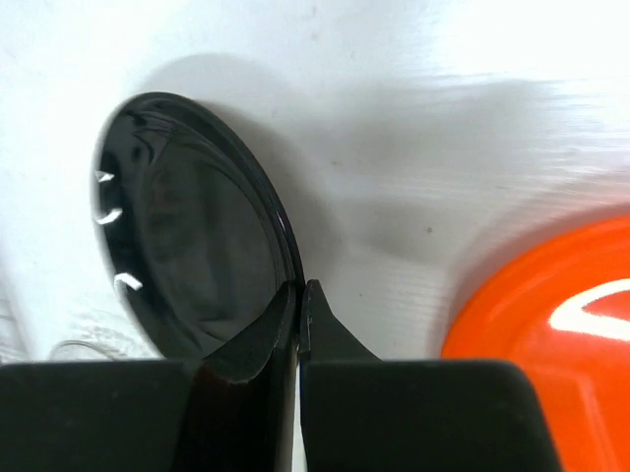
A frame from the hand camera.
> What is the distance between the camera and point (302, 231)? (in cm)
17.8 cm
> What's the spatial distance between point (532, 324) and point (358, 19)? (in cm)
12.9 cm
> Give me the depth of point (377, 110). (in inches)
5.8 in
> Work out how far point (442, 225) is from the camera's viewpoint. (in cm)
15.1 cm
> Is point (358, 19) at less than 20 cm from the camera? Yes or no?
Yes
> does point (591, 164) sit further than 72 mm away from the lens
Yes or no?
Yes
